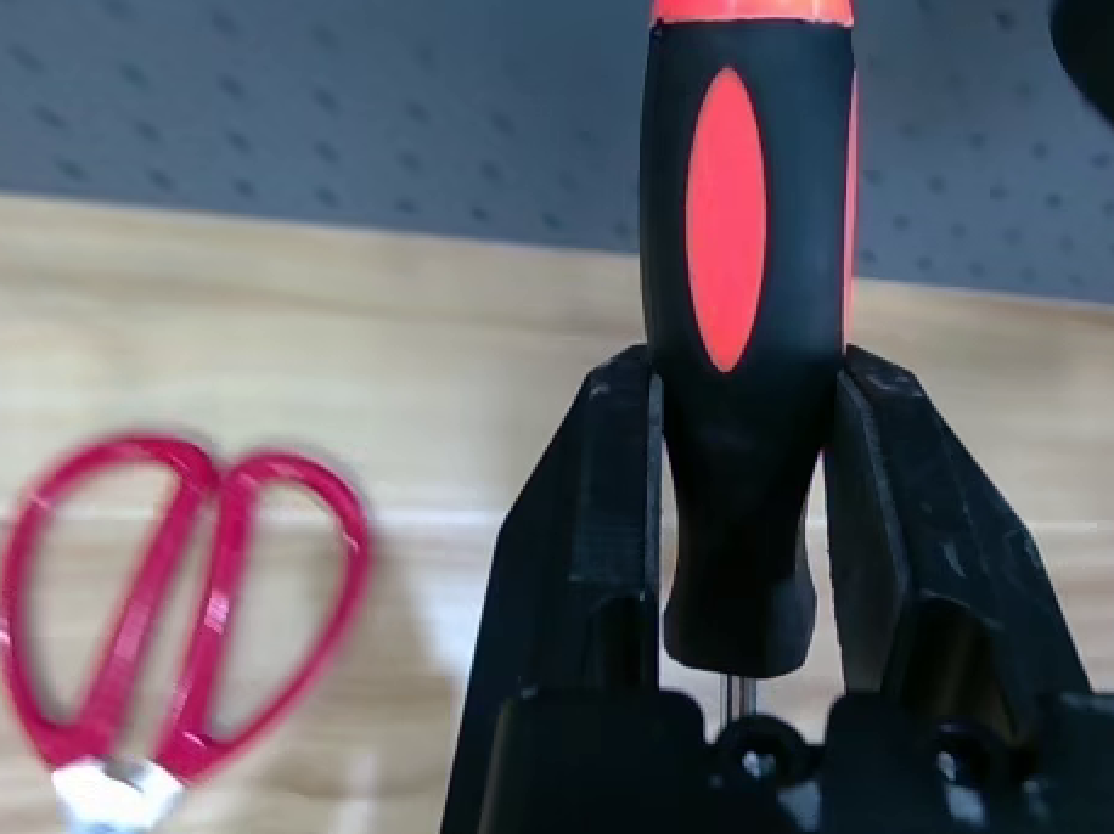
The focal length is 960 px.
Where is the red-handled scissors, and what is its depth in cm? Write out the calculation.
Position in the image: (130, 645)
Opposite edges: (13, 526), (249, 740)
Size in the image = sqrt((249 - 13)**2 + (740 - 526)**2) = 319 px
Real size ~ 8.5 cm
Distance from the camera = focal length * real size / size in the image = 960 * 8.5 / 319 = 25.6 cm
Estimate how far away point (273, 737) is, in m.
0.25
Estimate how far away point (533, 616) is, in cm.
7.8
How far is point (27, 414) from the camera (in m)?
0.27
